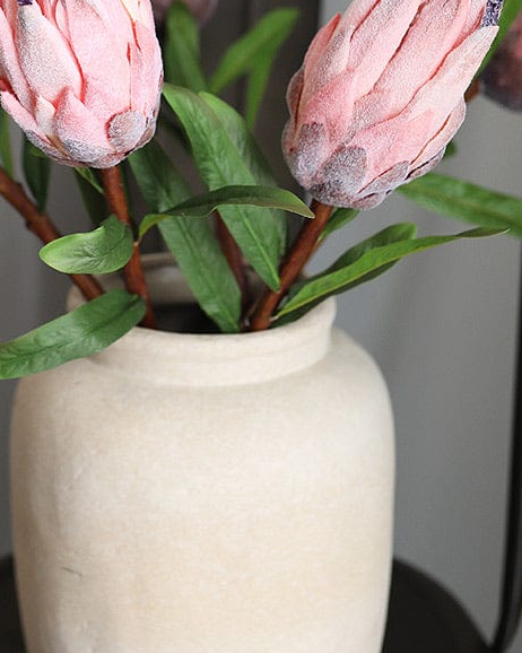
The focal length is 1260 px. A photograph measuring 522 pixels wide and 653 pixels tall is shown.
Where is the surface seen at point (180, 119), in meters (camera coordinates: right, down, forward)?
(-0.03, -0.09, 0.54)

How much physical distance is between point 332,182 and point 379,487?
193mm

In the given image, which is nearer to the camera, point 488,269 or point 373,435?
point 373,435

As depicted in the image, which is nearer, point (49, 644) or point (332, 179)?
point (332, 179)

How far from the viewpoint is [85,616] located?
616 millimetres

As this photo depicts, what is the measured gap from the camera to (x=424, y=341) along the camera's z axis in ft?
3.09

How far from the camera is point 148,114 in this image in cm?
47

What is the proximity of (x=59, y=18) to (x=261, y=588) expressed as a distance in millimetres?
291

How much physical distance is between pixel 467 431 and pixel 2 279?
364 mm

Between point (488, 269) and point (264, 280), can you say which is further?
point (488, 269)

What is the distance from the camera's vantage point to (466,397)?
3.13ft

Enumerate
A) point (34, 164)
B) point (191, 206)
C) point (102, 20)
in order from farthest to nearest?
point (34, 164) > point (191, 206) > point (102, 20)

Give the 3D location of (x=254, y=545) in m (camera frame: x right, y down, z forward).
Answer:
(0.00, 0.10, 0.59)

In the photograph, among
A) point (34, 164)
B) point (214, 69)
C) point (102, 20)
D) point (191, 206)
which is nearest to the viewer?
point (102, 20)

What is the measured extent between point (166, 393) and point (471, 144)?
39cm

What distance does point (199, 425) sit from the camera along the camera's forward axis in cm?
58

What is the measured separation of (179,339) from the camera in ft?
1.92

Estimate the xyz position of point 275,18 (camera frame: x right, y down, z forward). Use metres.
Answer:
(0.01, -0.18, 0.73)

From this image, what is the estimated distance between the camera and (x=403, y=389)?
955mm

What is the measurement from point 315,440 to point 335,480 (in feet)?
0.07

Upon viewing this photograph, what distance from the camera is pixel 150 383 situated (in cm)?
60

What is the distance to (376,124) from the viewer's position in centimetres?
47

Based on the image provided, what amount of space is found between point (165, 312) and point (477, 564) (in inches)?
16.7
